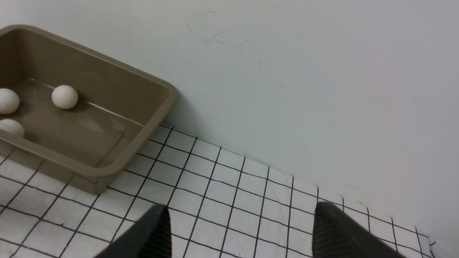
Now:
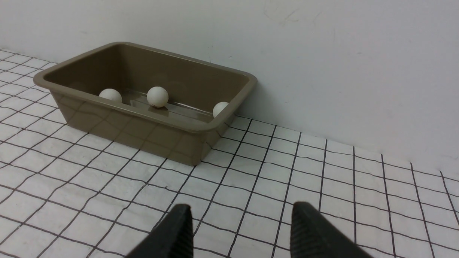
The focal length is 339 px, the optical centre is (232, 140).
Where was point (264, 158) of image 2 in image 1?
[178, 182]
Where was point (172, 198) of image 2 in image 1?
[68, 239]
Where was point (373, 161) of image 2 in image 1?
[283, 186]
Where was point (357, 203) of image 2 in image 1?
[259, 239]
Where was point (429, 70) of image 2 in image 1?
[345, 114]
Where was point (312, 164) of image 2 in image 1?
[225, 190]
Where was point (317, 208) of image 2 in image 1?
[221, 245]
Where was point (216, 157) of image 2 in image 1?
[125, 182]
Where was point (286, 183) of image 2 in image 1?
[194, 216]
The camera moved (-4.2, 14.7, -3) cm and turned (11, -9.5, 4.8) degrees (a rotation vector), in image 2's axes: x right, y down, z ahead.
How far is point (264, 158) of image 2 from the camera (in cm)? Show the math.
Same point in image 1: (178, 182)
Lens distortion: small
With the camera's turn undone = (178, 182) rotated by (-11, 9.5, -4.8) degrees = (240, 252)
Parallax in y = 252 - 158 = 94 px
Pixels from centre = 252 - 140 = 112 px
Depth = (focal length · move down - pixels from centre · move ahead) / parallax = (339 · 14.7 - 112 · (-3)) / 94 = (4983.3 - (-336)) / 94 = 5319.3 / 94 = 56.6 cm
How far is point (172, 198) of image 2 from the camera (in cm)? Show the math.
Same point in image 1: (68, 239)
Lens distortion: small
With the camera's turn undone = (68, 239) rotated by (-11, 9.5, -4.8) degrees = (134, 317)
Parallax in y = 317 - 198 = 119 px
Pixels from centre = 317 - 140 = 177 px
Depth = (focal length · move down - pixels from centre · move ahead) / parallax = (339 · 14.7 - 177 · (-3)) / 119 = (4983.3 - (-531)) / 119 = 5514.3 / 119 = 46.3 cm
